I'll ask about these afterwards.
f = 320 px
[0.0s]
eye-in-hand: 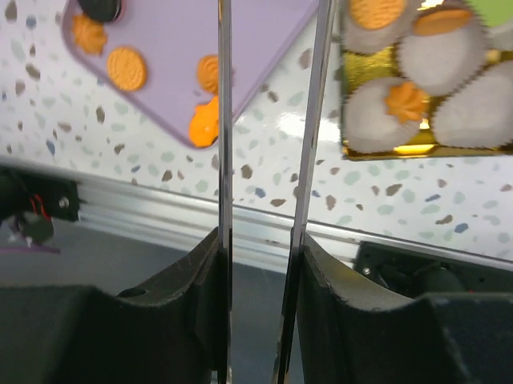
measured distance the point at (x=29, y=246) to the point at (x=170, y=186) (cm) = 30
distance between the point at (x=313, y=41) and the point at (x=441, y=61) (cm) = 12
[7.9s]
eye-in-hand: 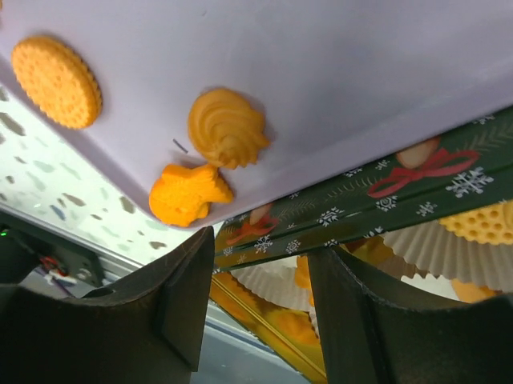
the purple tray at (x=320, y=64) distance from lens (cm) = 12
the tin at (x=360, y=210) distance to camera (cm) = 12
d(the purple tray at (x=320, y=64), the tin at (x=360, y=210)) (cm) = 6
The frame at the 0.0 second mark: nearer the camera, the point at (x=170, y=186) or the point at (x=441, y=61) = point at (x=441, y=61)
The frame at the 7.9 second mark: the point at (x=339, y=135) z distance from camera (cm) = 14
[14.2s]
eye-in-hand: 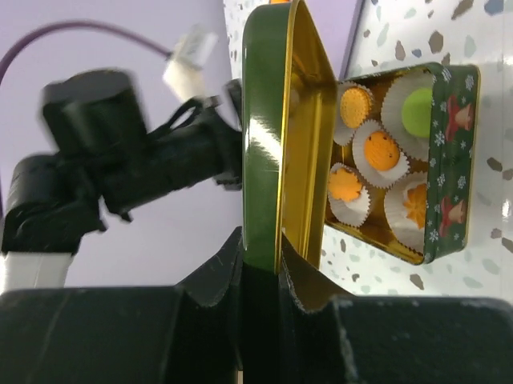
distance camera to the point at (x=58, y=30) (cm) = 64
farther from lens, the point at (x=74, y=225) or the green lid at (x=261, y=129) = point at (x=74, y=225)
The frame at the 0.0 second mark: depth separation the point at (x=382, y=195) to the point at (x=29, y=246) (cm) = 15
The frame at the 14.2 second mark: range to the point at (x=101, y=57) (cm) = 68
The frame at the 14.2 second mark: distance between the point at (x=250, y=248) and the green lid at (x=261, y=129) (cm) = 4
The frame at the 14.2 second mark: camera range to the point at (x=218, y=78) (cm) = 79
